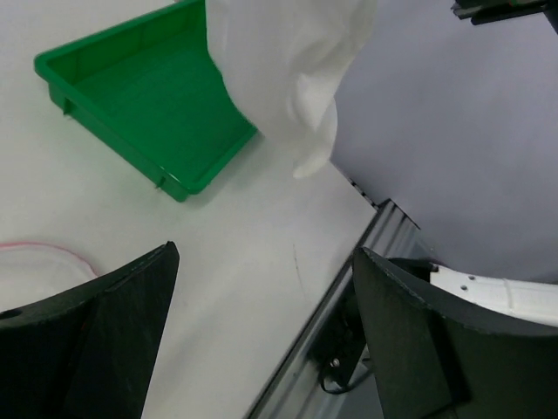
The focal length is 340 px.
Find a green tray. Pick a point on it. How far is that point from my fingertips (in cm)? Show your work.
Where the fingertips would meet: pixel (264, 252), depth ~ 14.9 cm
Green tray: pixel (140, 82), depth ~ 52.9 cm
Forward = object depth - fingertip depth = 52.9 - 14.9 = 38.0 cm
Right of the fingertips ~ -20.8 cm
Down from the fingertips ~ -21.9 cm
Distance = sqrt(forward**2 + right**2 + down**2) = sqrt(38.0**2 + (-20.8)**2 + (-21.9)**2) = 48.5 cm
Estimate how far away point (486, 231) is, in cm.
64.0
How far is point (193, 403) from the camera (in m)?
0.37
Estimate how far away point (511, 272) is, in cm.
65.7
